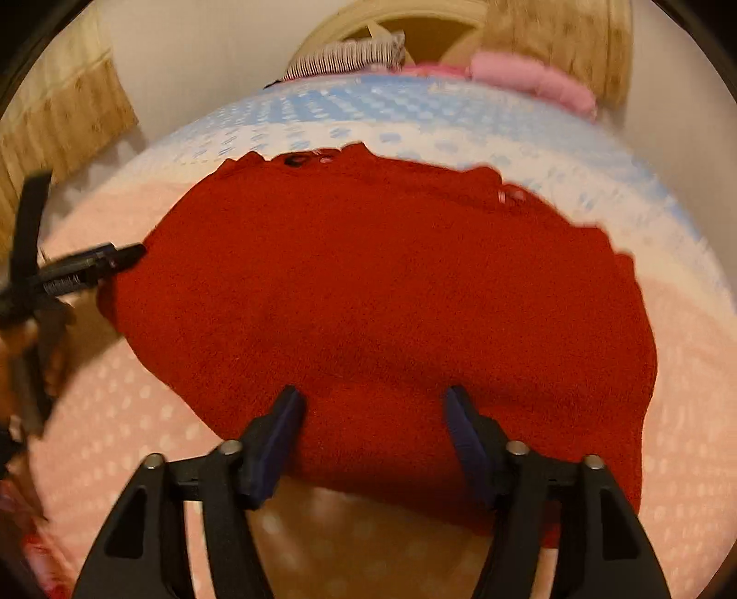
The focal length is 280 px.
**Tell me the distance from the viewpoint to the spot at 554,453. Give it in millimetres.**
90 mm

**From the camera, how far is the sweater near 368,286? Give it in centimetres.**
14.2 cm

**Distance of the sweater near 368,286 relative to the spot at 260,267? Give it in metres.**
0.066 m

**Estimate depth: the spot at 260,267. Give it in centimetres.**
15.4 cm

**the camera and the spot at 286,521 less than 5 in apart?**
Yep

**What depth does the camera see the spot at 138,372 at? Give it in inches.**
5.2 in

